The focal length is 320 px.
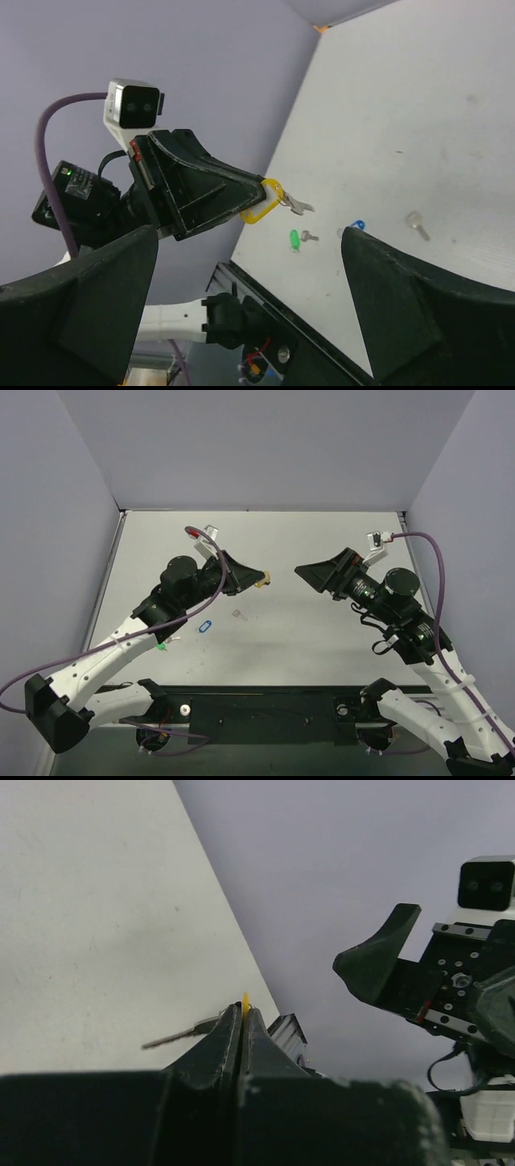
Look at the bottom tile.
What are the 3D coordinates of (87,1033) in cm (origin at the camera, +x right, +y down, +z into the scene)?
(-21.5, 7.2, 40.0)

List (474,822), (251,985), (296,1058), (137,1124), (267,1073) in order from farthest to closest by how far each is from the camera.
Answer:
(296,1058) > (251,985) > (474,822) > (267,1073) > (137,1124)

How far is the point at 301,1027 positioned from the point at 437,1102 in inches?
16.27

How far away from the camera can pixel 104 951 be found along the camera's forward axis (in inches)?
17.85

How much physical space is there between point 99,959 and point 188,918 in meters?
0.221

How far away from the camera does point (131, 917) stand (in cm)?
51.0

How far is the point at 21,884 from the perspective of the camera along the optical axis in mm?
387

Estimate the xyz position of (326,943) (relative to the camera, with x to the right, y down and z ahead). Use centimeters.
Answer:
(16.7, -7.8, 75.1)

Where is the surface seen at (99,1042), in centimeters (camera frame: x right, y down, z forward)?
(-20.4, 8.5, 40.9)

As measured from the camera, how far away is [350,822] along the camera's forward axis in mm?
644

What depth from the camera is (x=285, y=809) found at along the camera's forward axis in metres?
0.690

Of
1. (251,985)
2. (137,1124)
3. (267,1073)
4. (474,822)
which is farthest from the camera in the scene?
(251,985)

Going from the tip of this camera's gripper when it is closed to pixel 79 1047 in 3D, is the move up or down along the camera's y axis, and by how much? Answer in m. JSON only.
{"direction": "down", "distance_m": 0.070}

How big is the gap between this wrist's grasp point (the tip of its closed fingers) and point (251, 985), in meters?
0.589

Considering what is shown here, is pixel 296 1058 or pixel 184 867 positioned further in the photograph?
pixel 296 1058

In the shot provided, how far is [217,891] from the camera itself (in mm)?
735

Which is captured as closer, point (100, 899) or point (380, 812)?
point (100, 899)

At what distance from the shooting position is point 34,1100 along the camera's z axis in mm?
32

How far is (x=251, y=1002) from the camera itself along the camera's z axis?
718mm

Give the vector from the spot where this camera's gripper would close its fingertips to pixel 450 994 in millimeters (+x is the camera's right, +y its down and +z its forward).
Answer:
(161, -3, 102)

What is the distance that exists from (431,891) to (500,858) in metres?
0.400

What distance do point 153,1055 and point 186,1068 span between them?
425 millimetres

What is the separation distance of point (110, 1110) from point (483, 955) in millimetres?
286

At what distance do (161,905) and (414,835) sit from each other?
0.499m

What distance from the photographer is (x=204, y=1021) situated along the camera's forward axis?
0.573m

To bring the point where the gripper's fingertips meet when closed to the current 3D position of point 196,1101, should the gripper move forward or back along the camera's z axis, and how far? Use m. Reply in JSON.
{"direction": "back", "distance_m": 0.105}
